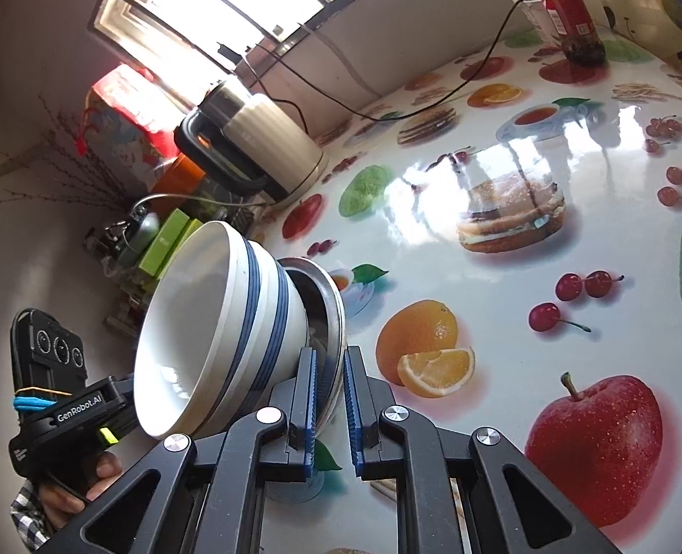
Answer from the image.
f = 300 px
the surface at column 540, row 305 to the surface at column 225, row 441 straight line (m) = 0.18
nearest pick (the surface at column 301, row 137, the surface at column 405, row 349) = surface at column 405, row 349
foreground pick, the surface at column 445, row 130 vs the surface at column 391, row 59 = surface at column 445, row 130
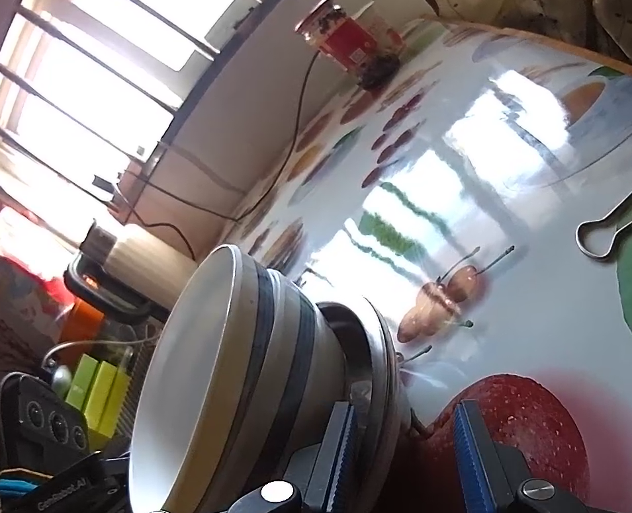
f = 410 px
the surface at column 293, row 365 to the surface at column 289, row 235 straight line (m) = 0.32
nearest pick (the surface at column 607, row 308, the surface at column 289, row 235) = surface at column 607, row 308
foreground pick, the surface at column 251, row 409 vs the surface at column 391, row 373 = surface at column 251, row 409
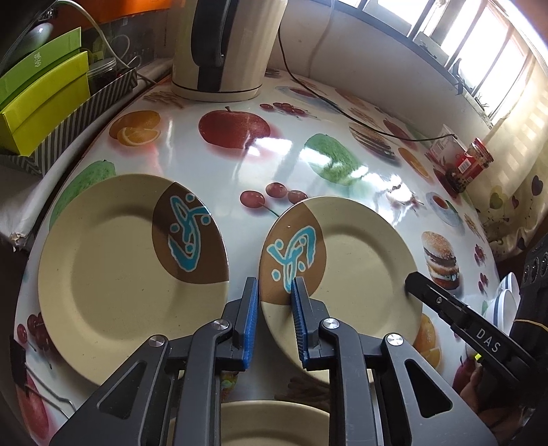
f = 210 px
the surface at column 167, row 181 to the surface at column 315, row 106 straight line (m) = 0.28
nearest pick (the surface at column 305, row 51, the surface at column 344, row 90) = surface at column 305, row 51
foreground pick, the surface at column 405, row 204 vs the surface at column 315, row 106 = surface at column 405, row 204
